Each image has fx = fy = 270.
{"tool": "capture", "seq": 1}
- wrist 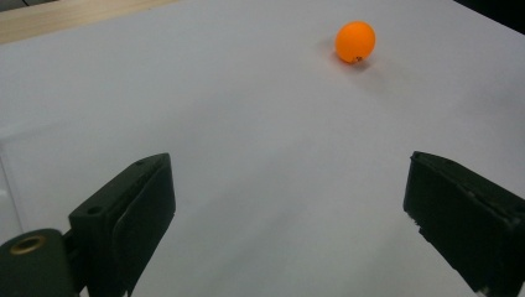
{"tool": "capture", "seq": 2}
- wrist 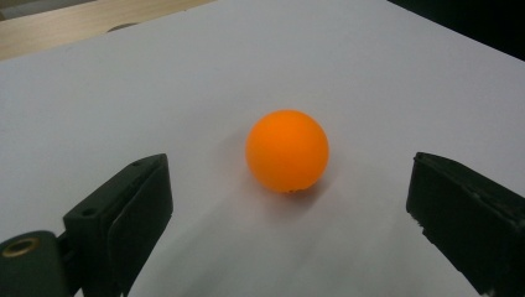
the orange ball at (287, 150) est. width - 3.8 cm
